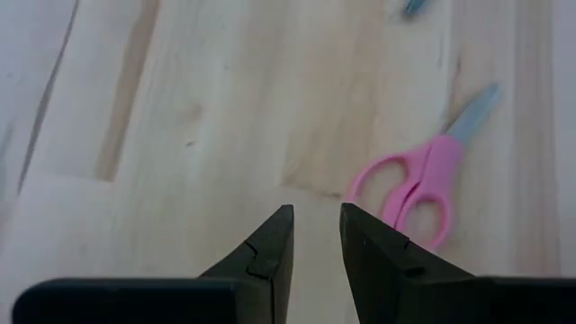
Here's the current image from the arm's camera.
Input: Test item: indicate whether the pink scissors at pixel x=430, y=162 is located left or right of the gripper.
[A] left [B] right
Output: [B] right
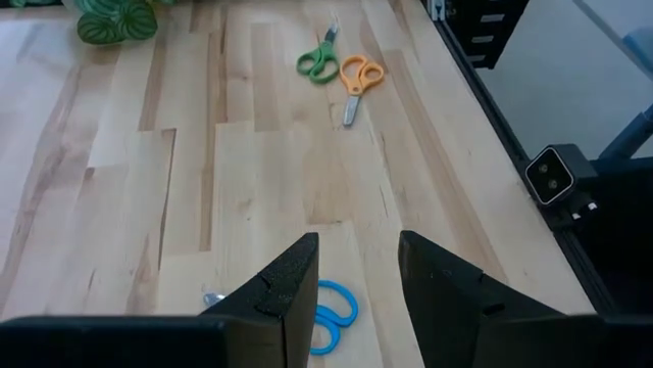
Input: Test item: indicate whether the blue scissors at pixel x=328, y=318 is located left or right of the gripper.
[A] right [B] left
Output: [B] left
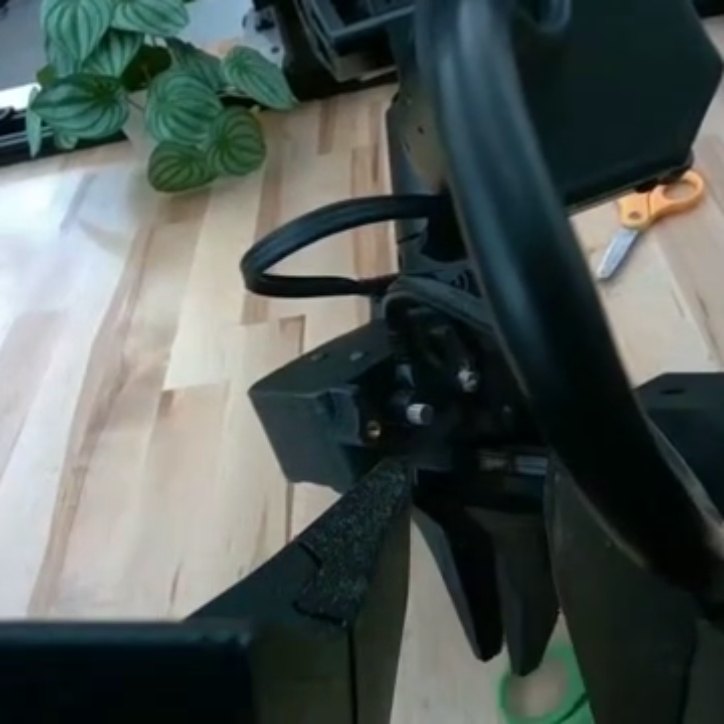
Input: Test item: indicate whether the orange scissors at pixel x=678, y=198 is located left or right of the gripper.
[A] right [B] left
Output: [A] right
